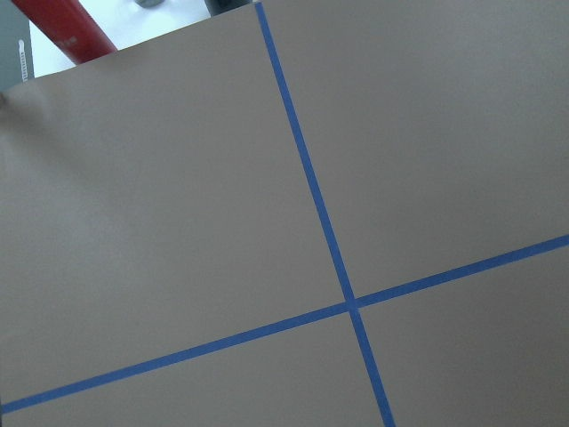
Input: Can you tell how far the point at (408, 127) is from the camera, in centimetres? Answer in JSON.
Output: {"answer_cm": 46.5}
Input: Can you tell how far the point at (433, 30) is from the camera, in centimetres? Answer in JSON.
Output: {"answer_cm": 49.2}
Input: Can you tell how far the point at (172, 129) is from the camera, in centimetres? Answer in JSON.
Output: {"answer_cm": 51.0}
